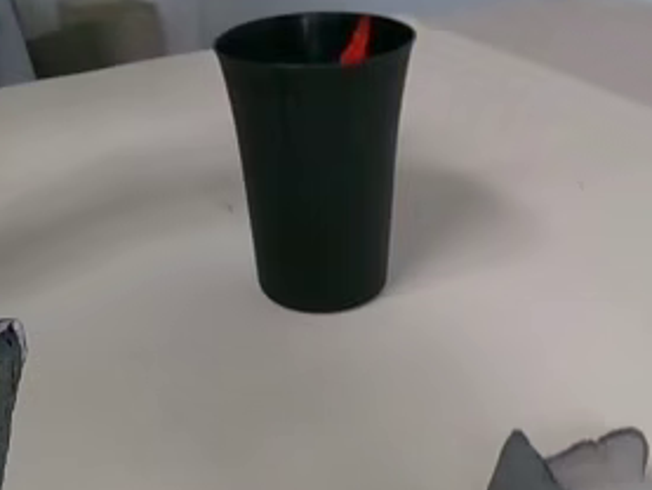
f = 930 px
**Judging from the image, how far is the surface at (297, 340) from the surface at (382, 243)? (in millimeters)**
About 60 millimetres.

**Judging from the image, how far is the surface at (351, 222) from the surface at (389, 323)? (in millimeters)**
About 47 millimetres.

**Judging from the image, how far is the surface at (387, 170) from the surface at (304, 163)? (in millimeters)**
About 43 millimetres.

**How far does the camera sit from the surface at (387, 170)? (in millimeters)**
The depth is 402 millimetres.

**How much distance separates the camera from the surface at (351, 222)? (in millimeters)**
I'd say 397 millimetres.

